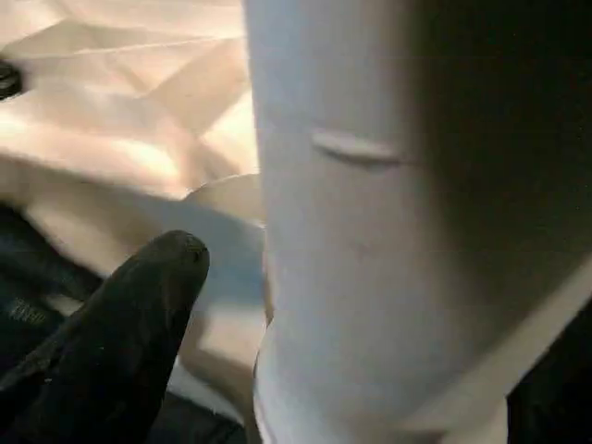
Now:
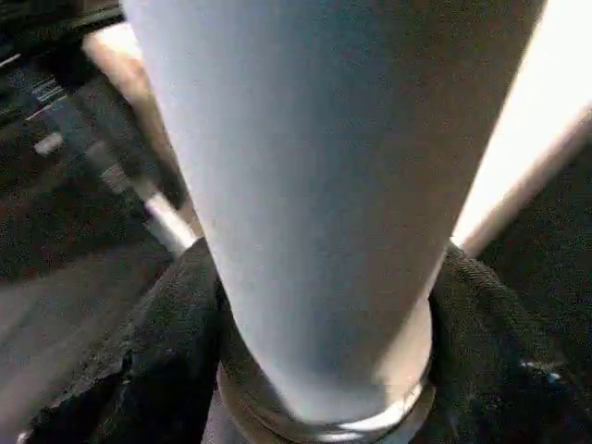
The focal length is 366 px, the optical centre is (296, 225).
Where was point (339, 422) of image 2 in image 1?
out of view
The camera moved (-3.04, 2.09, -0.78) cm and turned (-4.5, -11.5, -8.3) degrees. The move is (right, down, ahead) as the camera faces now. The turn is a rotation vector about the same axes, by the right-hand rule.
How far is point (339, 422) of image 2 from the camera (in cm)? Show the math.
Match in image 1: out of view, so can't triangulate
Estimated depth ≈ 8.3 cm
